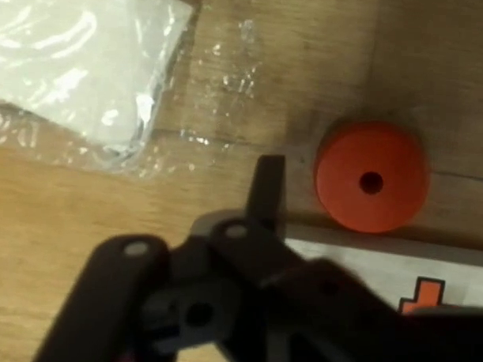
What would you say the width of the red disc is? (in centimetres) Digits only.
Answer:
3.6
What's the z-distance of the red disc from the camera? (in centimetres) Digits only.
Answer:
18.4
